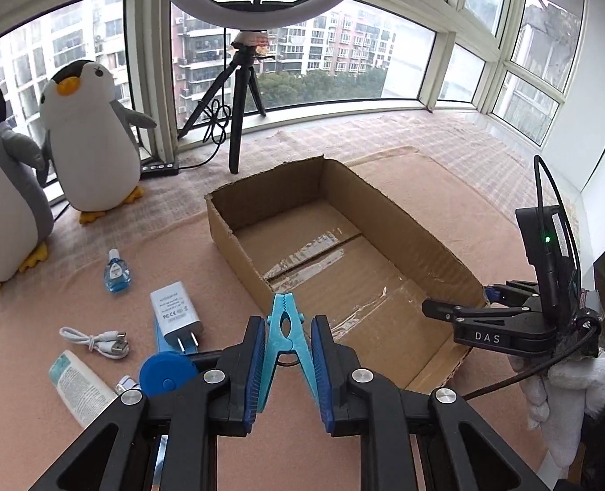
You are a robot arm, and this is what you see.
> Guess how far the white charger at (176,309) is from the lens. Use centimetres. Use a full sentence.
The estimated depth of the white charger at (176,309) from the camera is 19.9 centimetres.
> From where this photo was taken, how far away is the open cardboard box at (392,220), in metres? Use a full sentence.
The open cardboard box at (392,220) is at a depth of 0.279 metres.
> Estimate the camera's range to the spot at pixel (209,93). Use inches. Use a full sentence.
The depth of the spot at pixel (209,93) is 13.5 inches.
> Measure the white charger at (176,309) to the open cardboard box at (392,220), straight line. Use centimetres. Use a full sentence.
The 3D distance between the white charger at (176,309) and the open cardboard box at (392,220) comes to 22.5 centimetres.
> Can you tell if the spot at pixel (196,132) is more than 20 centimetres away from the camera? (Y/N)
Y
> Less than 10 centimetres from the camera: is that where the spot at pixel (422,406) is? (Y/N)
Y
